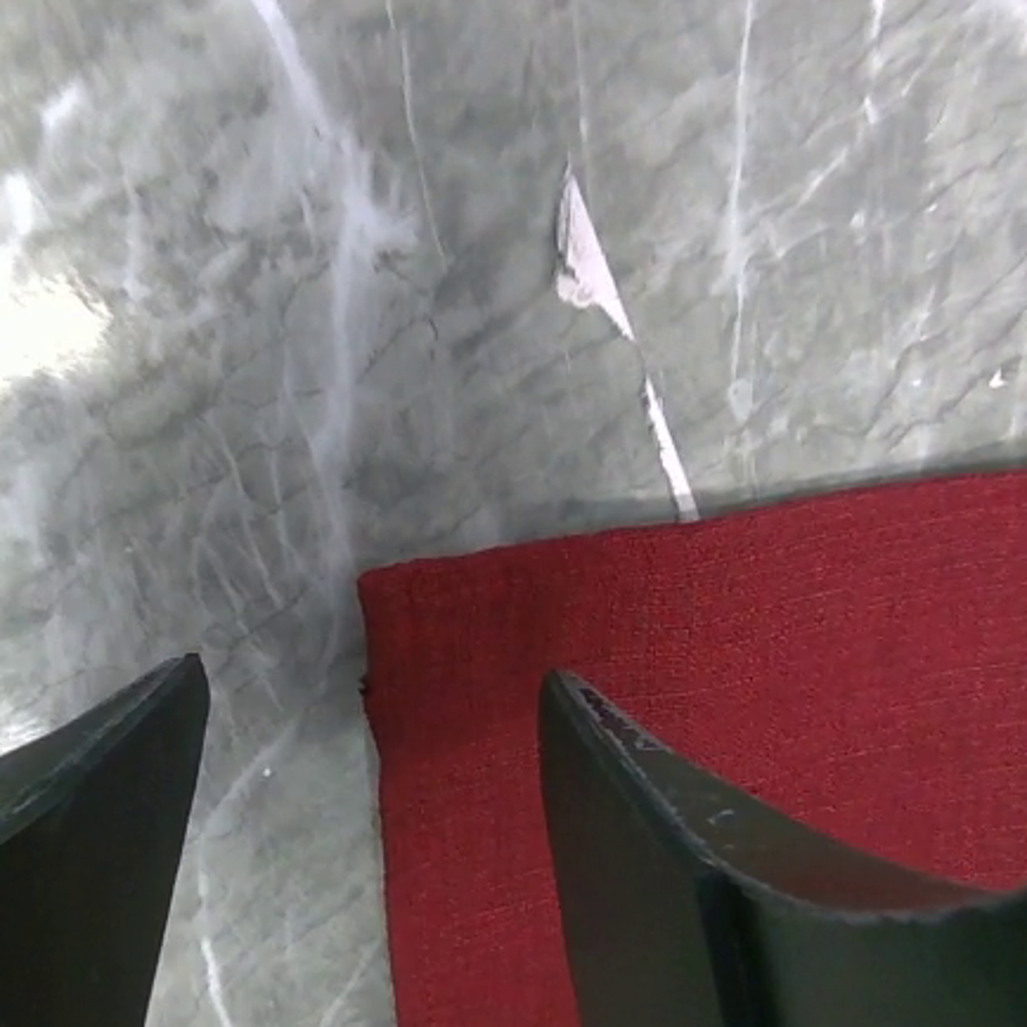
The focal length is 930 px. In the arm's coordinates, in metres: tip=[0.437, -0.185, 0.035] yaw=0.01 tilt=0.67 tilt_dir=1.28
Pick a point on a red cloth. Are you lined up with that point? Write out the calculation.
Red cloth: at (921, 663)
Where the gripper would land, going straight down: (350, 648)
Offset right in the image ≈ 0.121 m
Offset up in the image ≈ -0.010 m
Image right, in the arm's axes = (cos(yaw), sin(yaw)) = (cos(0.01), sin(0.01)) = (1.000, 0.010)
Image up, in the arm's axes = (-sin(yaw), cos(yaw)) = (-0.010, 1.000)
Move = offset right · image right + offset up · image up = 0.121 · (1.000, 0.010) + (-0.010) · (-0.010, 1.000) = (0.121, -0.009) m
New position = tip + move = (0.437, -0.185) + (0.121, -0.009) = (0.558, -0.194) m
Length of the move = √(0.121² + (-0.009)²) = 0.121 m
Lined up (within 0.02 m)? 0.121 ≥ 0.02, so no
